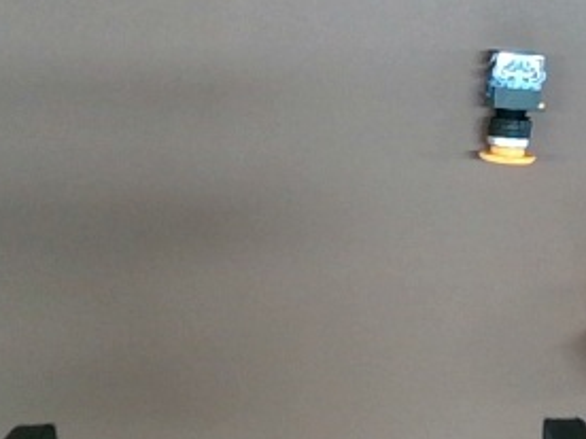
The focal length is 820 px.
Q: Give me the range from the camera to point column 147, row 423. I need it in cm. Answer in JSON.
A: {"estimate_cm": 64.9}
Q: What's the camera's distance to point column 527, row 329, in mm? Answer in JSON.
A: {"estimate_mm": 611}
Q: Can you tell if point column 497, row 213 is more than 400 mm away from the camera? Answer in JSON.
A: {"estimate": true}
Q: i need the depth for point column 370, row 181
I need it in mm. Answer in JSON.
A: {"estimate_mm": 585}
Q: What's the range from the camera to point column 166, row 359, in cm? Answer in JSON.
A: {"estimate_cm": 63.3}
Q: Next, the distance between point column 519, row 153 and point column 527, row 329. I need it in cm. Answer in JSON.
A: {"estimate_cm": 14.4}
